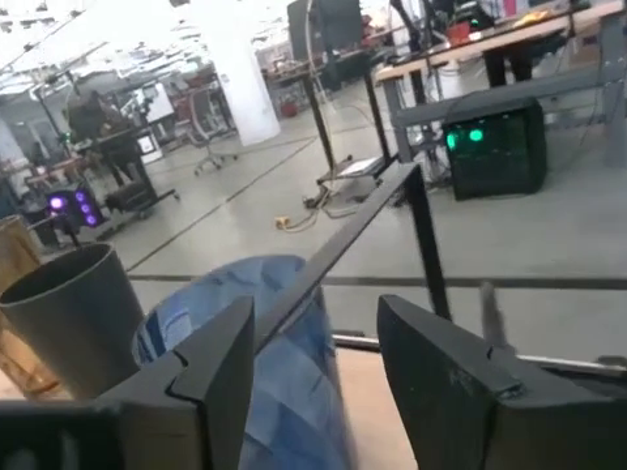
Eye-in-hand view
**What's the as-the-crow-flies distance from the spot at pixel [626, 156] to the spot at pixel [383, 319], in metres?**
Estimated: 2.84 m.

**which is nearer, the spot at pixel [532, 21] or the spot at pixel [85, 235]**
Going with the spot at pixel [532, 21].

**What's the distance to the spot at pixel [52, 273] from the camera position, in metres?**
Approximately 0.29 m.

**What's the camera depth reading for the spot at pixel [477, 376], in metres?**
Approximately 0.07 m.

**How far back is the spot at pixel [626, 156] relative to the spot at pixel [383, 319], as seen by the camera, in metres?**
That's about 2.28 m.

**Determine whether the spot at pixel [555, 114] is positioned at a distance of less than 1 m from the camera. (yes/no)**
No

